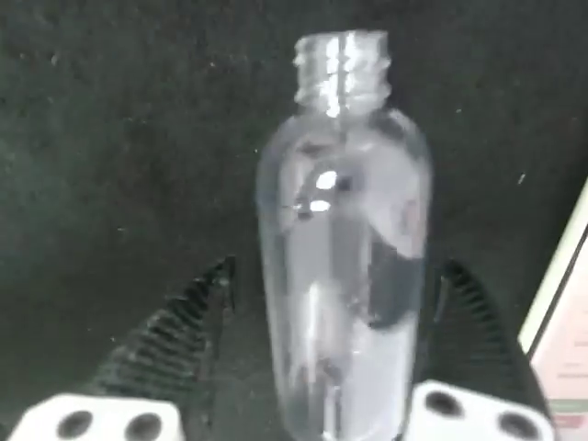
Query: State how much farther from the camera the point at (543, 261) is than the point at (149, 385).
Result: 0.057 m
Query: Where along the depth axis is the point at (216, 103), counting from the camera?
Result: 0.114 m
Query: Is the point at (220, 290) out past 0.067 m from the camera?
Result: yes
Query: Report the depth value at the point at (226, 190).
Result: 0.126 m
